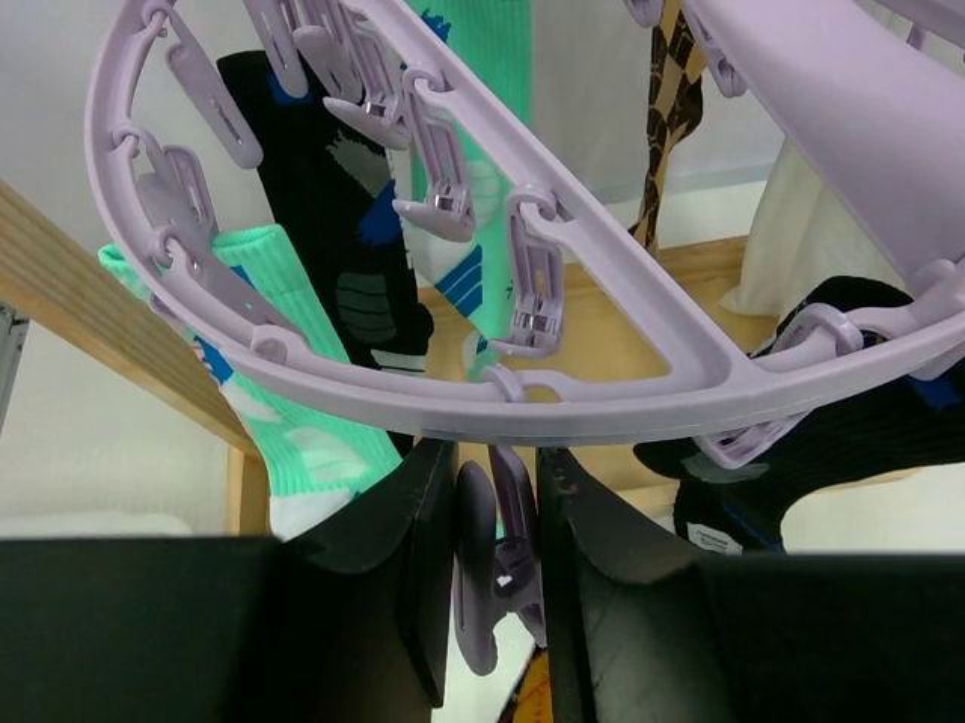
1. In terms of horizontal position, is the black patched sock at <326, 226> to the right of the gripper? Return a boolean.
False
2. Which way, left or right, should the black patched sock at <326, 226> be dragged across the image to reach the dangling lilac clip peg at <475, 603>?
Right.
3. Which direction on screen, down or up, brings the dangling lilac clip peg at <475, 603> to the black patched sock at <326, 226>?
Up.
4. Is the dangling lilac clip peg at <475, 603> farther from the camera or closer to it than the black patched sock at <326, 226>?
Closer.
